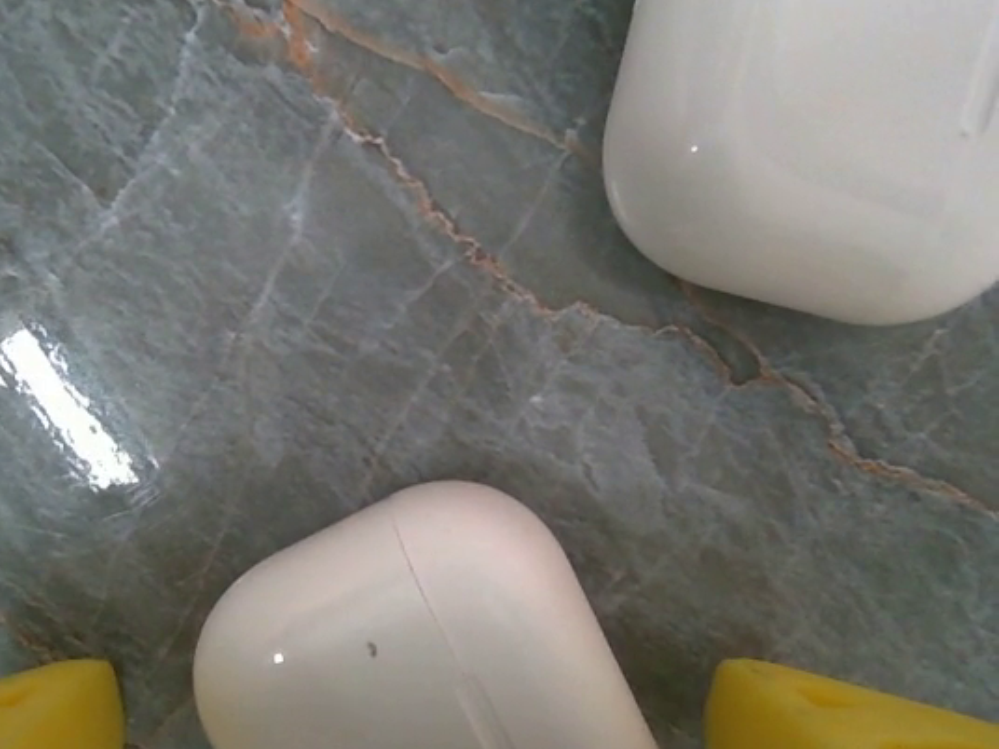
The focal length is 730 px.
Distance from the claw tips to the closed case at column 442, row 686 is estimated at 0.02 metres.
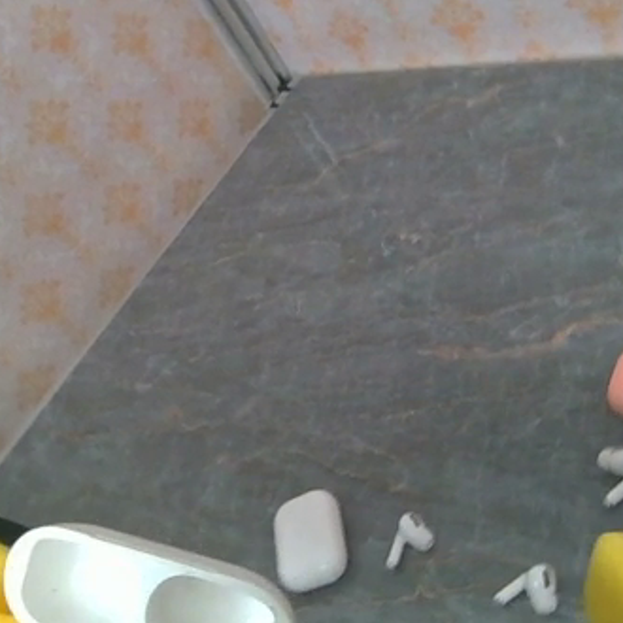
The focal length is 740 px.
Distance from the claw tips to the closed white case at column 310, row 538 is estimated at 0.37 metres.
